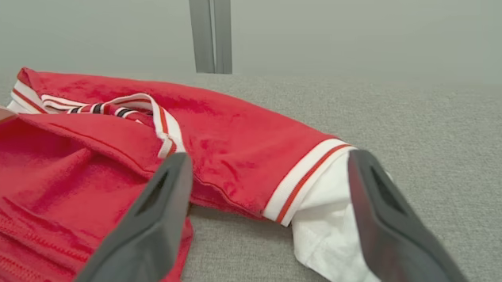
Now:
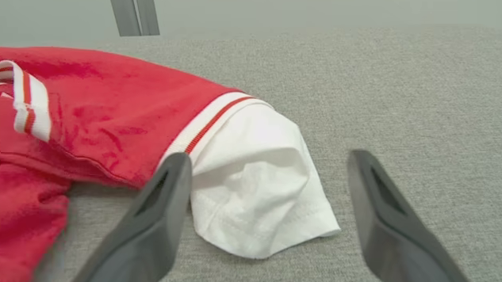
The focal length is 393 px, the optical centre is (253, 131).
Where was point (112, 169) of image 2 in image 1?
[231, 196]
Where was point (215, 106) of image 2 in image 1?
[319, 150]
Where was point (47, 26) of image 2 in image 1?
[132, 55]
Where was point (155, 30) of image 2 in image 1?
[228, 69]
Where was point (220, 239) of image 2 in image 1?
[322, 268]
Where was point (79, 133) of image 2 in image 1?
[205, 163]
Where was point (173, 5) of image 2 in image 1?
[247, 45]
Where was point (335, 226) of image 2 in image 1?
hidden
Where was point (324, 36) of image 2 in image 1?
[399, 89]
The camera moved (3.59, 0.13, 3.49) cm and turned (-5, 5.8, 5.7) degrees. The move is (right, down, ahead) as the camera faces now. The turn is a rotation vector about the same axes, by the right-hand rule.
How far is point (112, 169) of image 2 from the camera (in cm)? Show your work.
In image 1: (231, 196)
Lens distortion: small
Corrected for the turn = (231, 196) rotated by (5, -5.8, -5.7) degrees = (196, 166)
Shift in x = 196 - 112 = 84 px
Pixels from centre = 196 - 253 = -57 px
Depth = (focal length * move right - pixels from centre * move ahead) / shift = (393 * 3.59 - (-57) * 3.49) / 84 = (1410.87 - (-198.93)) / 84 = 1609.8 / 84 = 19.2 cm
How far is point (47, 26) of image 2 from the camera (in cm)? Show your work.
In image 1: (132, 55)
Lens distortion: small
Corrected for the turn = (132, 55) rotated by (5, -5.8, -5.7) degrees = (75, 30)
Shift in x = 75 - 47 = 28 px
Pixels from centre = 75 - 253 = -178 px
Depth = (focal length * move right - pixels from centre * move ahead) / shift = (393 * 3.59 - (-178) * 3.49) / 28 = (1410.87 - (-621.22)) / 28 = 2032.09 / 28 = 72.6 cm
